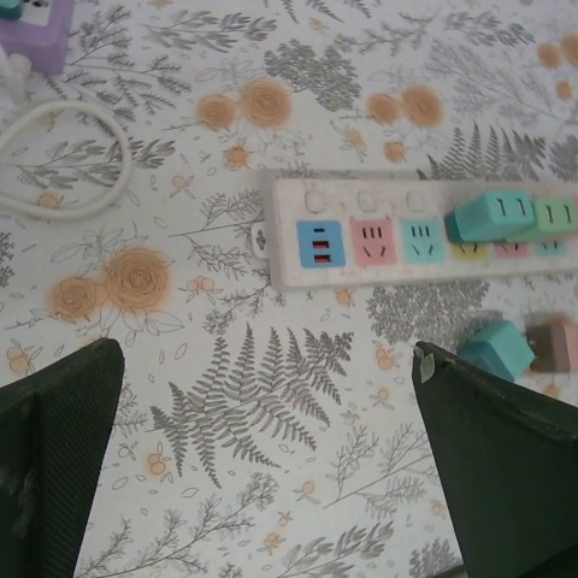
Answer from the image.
Question: The teal block at (495, 216) is fixed in place; which horizontal direction should the white power strip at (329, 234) be shifted to reach it?
Answer: Right

Question: When the white power strip is moved to the green block at (556, 216), does it go right or left in the photo?
Answer: Right

